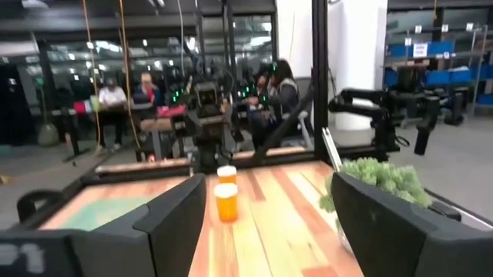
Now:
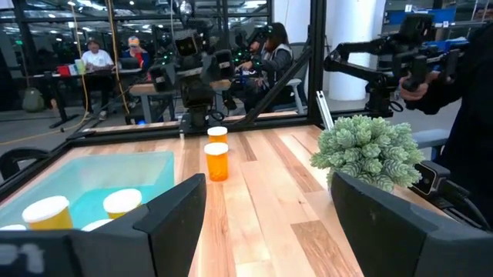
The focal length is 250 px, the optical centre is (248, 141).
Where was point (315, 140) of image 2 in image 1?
[323, 178]
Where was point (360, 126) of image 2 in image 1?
[365, 171]
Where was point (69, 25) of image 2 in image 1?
[87, 64]
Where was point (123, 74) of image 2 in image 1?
[135, 109]
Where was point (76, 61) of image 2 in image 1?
[92, 97]
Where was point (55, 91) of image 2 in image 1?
[69, 125]
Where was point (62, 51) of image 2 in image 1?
[79, 88]
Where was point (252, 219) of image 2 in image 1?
[262, 265]
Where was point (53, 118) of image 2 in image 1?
[66, 152]
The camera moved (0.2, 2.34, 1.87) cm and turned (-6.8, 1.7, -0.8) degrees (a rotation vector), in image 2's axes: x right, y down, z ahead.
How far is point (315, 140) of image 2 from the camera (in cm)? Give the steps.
Match in image 1: (323, 178)
Lens distortion: small
Without the rotation = (323, 178) rotated by (6.8, -1.7, 0.8) degrees = (314, 149)
Disparity in y = 149 - 140 = 9 px, too small to triangulate
Estimated depth ≈ 67.8 cm
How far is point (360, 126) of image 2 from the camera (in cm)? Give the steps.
Match in image 1: (365, 171)
Lens distortion: small
Without the rotation = (365, 171) rotated by (6.8, -1.7, 0.8) degrees = (355, 143)
Disparity in y = 143 - 126 = 17 px
Pixels from centre = 143 - 141 = 2 px
Depth = (focal length × move down - pixels from centre × move ahead) / disparity = (250 × 2.34 - 2 × 1.87) / 17 = (585 - 3.74) / 17 = 581.26 / 17 = 34.2 cm
